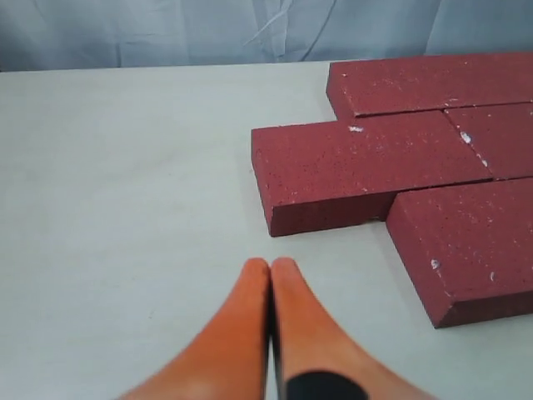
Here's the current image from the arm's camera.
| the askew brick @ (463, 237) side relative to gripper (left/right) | Right |
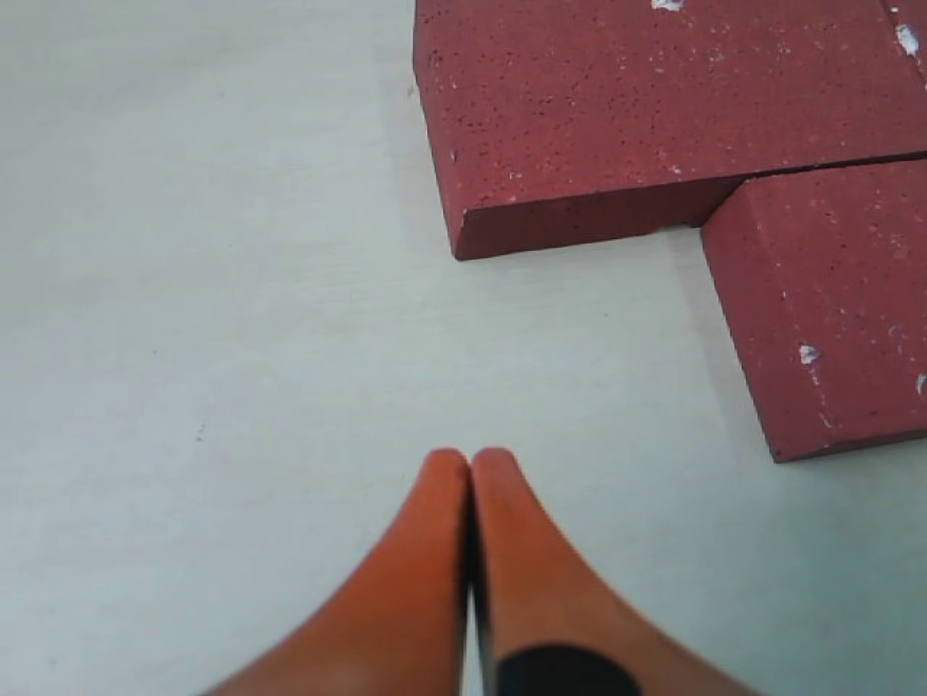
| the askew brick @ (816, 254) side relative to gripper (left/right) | Right |
